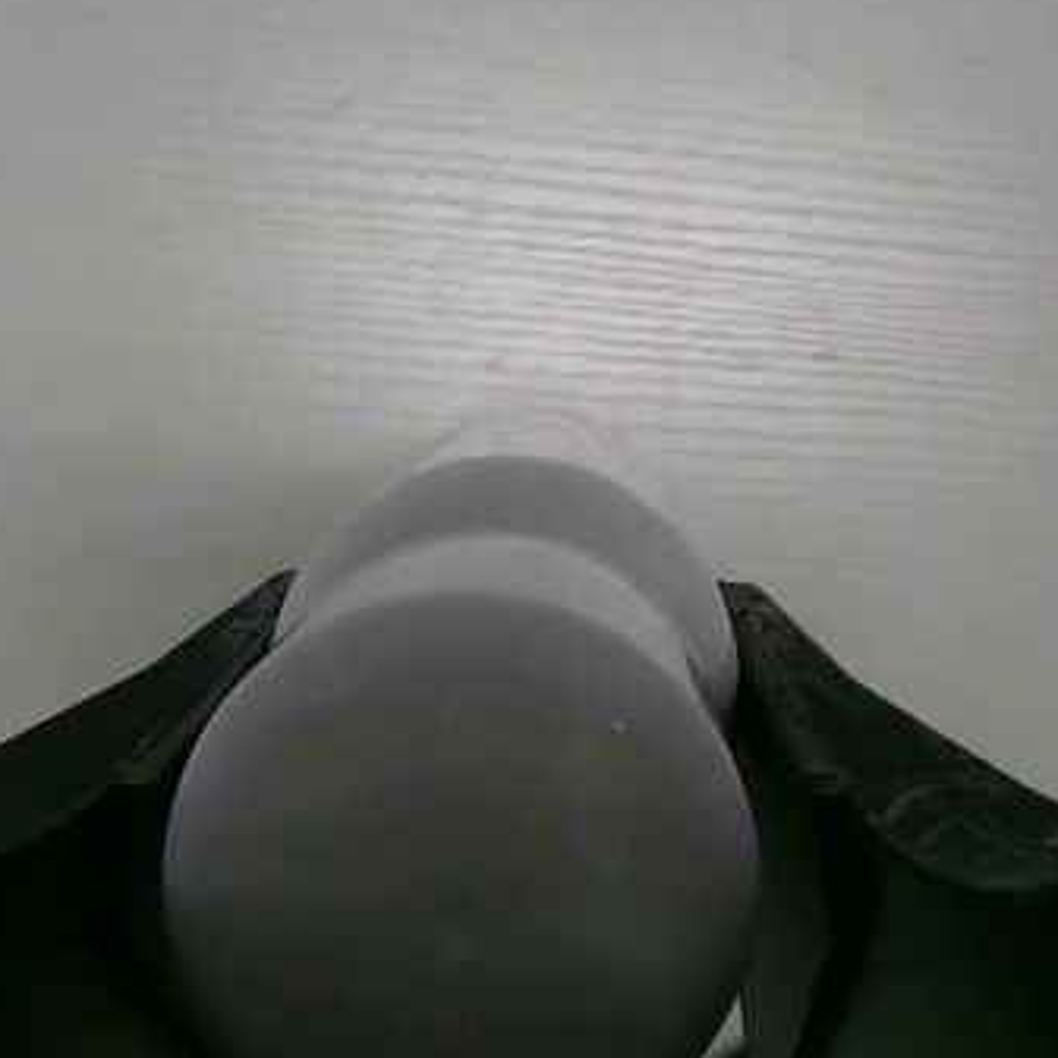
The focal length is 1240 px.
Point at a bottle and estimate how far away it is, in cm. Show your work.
Pixel: (461, 867)
Edges: (262, 664), (745, 954)
Size in the image = sqrt((745 - 262)^2 + (954 - 664)^2) = 563 px
Actual size: about 3.7 cm
Depth = focal length * actual size / size in the image = 1240 * 3.7 / 563 = 8.1 cm
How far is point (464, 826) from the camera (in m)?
0.075
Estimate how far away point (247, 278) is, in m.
0.250
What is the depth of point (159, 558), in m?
0.251
